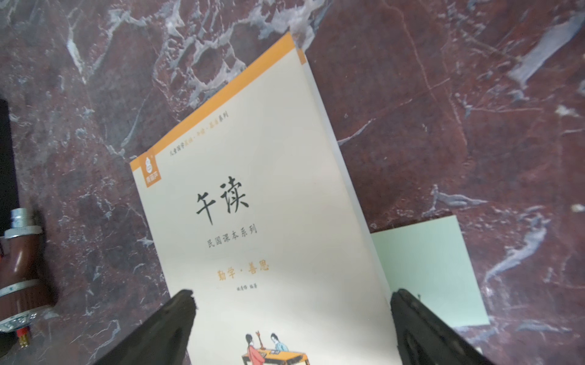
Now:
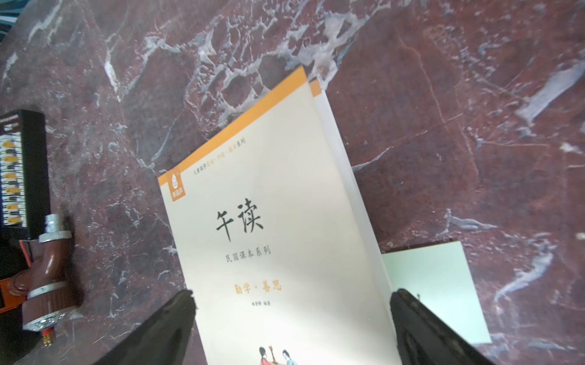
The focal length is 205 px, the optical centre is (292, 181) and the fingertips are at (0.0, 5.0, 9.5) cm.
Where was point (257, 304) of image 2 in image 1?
[242, 288]
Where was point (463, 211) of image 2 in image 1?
[451, 186]
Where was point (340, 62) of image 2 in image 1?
[317, 27]
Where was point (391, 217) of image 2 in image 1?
[374, 196]
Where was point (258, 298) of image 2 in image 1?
[244, 282]
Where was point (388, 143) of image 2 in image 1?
[370, 115]
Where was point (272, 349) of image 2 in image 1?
[260, 334]
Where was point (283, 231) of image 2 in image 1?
[271, 210]
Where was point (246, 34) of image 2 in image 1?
[216, 1]
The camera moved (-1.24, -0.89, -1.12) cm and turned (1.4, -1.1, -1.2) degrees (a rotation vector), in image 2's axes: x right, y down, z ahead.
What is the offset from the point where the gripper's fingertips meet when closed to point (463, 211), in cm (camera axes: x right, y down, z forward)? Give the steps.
In image 1: (451, 186)
Lens distortion: small, but non-square pixels can throw off triangulation
Estimated depth ~ 11.3 cm
Right of the camera ~ 9.4 cm
Down from the camera ~ 1.5 cm
From the fingertips = (right, down, depth) - fingertips = (9.4, 1.5, 11.3) - (0.0, 5.0, 9.5) = (9.4, -3.5, 1.8) cm
Between the fingers? no
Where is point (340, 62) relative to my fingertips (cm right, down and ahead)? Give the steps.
In image 1: (317, 27)
Lens distortion: small
With the camera's turn undone = (317, 27) rotated by (-1.4, 1.1, 1.2) degrees = (324, 35)
Parallax in y = 35 - 62 = -27 px
Pixels from centre = 35 - 181 = -146 px
Depth = (focal length * move down - pixels from centre * move ahead) / parallax = (205 * (-0.89) - (-146) * (-1.12)) / (-27) = (-182.45 - 163.52) / (-27) = -345.97 / (-27) = 12.8 cm
Right of the camera ~ 3.0 cm
Down from the camera ~ -7.0 cm
From the fingertips = (right, down, depth) - fingertips = (3.0, -7.0, 12.8) - (0.0, 5.0, 9.5) = (3.0, -12.0, 3.3) cm
Between the fingers? no
